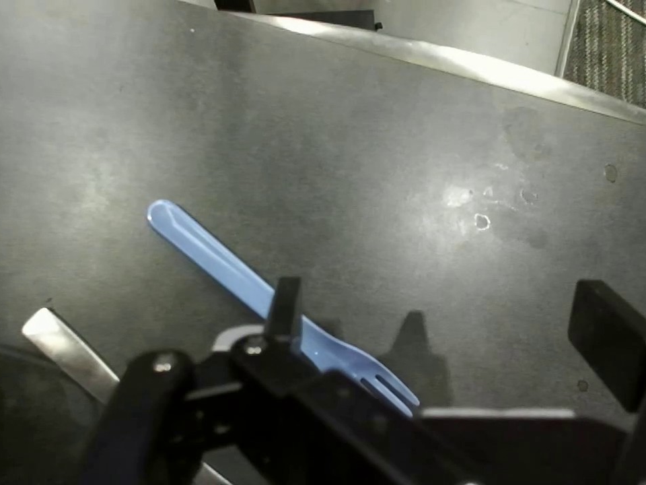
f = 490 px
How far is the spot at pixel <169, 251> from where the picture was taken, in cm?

27.5 centimeters from the camera.

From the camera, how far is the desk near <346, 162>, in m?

0.278 meters.

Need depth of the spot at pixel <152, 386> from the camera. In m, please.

Around 0.100 meters.

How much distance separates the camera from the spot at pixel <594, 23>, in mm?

1179 millimeters.

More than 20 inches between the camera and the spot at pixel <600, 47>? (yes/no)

Yes.

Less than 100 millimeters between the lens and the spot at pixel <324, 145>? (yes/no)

No.

